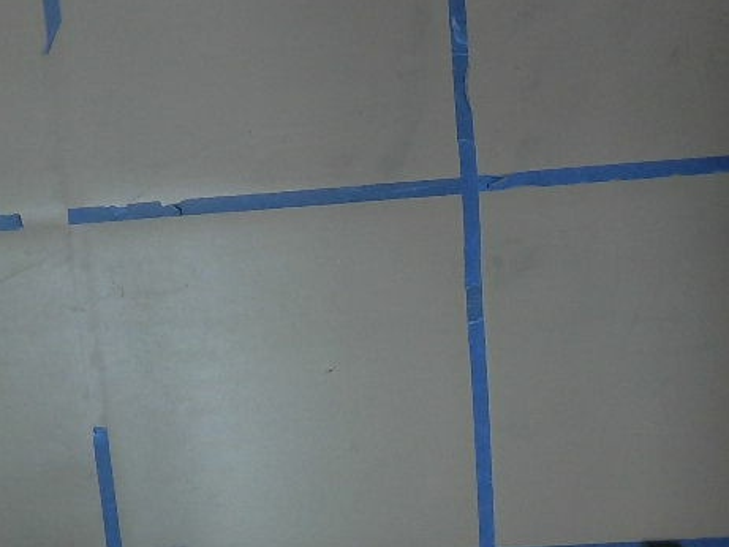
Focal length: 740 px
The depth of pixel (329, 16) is 444mm.
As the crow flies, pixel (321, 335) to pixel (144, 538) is 183mm.
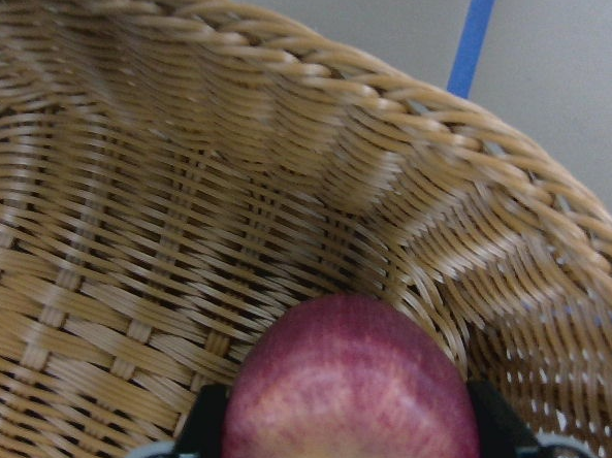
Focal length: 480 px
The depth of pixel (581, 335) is 155mm.
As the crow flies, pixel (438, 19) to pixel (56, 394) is 227mm.
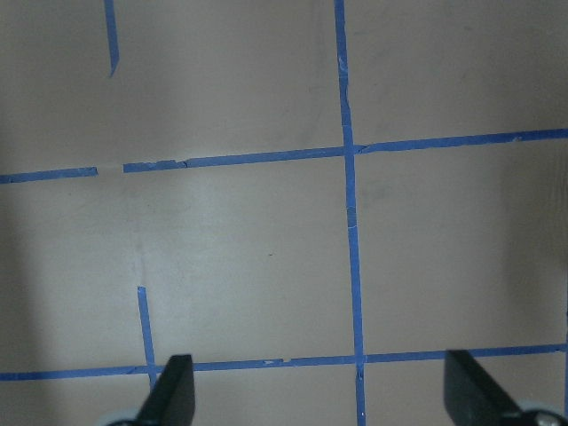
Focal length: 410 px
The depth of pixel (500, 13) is 423mm.
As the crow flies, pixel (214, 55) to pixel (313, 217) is 205mm.
